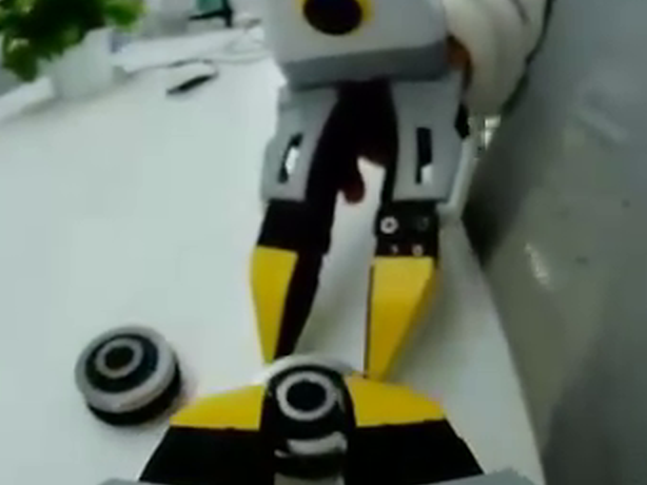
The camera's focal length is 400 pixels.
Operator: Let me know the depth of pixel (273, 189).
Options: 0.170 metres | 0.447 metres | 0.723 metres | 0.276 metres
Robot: 0.170 metres
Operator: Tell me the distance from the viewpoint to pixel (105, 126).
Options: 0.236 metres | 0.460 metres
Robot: 0.460 metres
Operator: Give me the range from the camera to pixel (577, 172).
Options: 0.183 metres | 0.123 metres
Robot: 0.183 metres
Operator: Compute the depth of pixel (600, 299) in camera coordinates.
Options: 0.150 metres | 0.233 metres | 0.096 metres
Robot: 0.150 metres
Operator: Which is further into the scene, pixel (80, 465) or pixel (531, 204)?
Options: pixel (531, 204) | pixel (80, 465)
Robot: pixel (531, 204)
